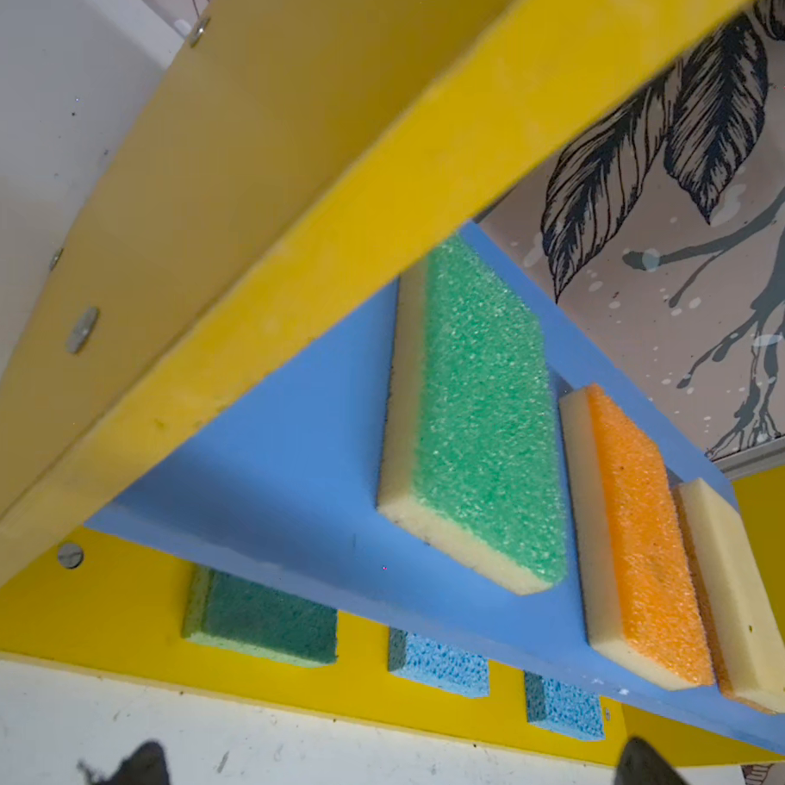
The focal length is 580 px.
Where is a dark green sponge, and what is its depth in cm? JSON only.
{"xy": [247, 618], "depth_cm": 25.4}
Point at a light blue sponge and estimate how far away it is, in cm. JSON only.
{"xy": [425, 661], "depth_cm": 33.2}
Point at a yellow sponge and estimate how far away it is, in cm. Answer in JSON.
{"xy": [747, 646], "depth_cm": 30.8}
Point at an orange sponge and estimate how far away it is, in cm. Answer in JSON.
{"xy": [644, 618], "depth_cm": 22.3}
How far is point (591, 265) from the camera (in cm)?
62.8
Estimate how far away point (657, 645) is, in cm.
22.7
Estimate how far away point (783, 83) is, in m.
0.482
